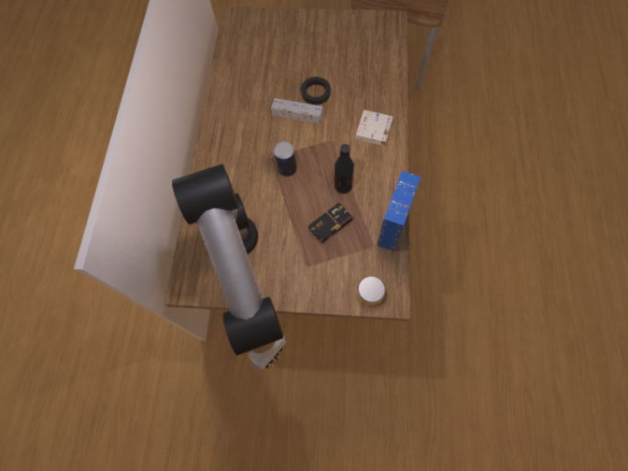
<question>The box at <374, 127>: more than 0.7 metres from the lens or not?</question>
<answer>Yes.</answer>
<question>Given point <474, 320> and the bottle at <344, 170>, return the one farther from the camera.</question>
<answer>Point <474, 320>.</answer>
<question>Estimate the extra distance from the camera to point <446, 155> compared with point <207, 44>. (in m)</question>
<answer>~0.48 metres.</answer>
